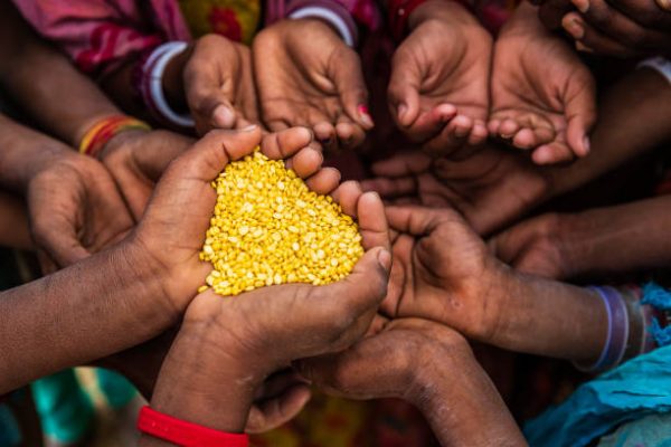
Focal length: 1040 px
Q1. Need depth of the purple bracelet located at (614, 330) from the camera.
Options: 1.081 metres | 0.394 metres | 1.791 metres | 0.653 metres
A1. 0.653 metres

